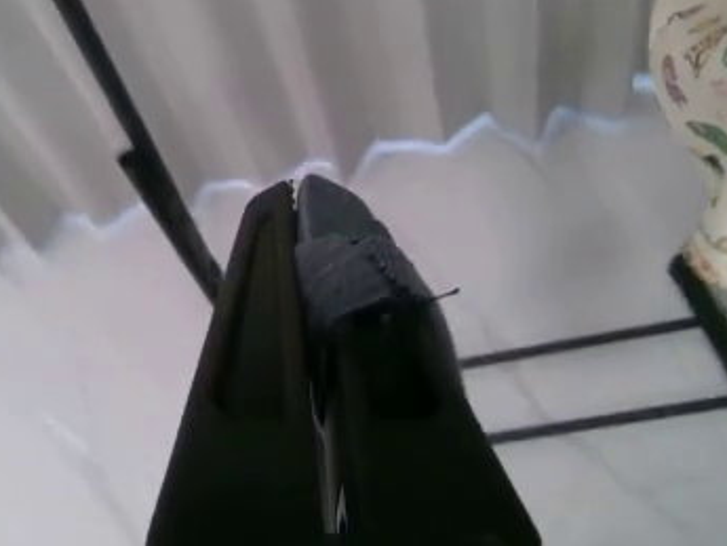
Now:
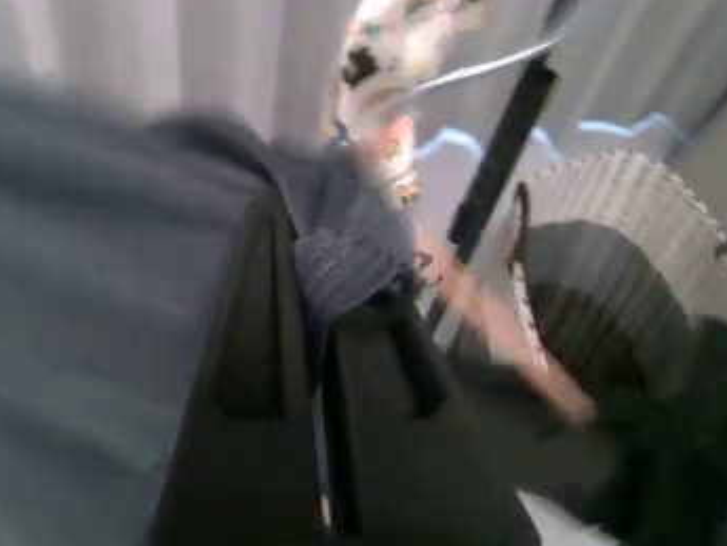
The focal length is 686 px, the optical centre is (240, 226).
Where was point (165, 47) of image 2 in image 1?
[409, 17]
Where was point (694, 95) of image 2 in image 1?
out of view
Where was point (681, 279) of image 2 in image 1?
out of view
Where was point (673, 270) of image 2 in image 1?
out of view
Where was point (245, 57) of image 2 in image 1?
[497, 11]
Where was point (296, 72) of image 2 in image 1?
[558, 16]
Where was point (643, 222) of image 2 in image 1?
out of view
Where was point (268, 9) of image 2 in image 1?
out of view
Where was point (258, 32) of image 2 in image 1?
out of view
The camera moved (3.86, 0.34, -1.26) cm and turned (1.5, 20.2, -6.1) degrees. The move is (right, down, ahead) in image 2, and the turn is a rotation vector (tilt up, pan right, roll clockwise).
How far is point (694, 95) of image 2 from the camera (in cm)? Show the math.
Same point in image 1: out of view, so can't triangulate
Depth ≈ 181.5 cm
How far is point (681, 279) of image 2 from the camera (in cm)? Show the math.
Same point in image 1: out of view, so can't triangulate
Depth ≈ 106.8 cm
